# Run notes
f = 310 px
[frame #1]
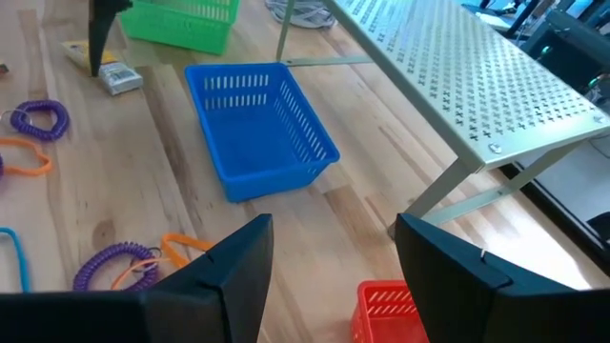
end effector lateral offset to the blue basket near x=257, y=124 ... Left 3 inches.
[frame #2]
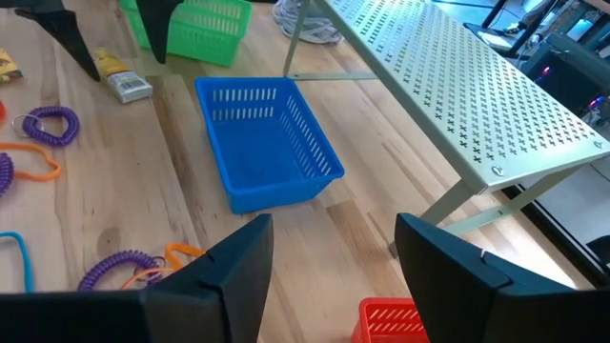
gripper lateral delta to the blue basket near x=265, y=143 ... Left 3 inches.
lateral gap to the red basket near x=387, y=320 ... Right 2 inches.
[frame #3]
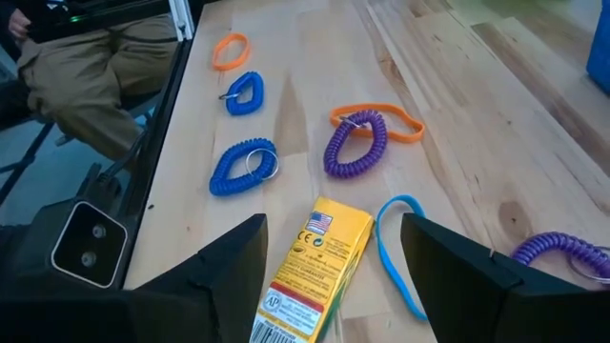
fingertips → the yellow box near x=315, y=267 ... 3 inches.
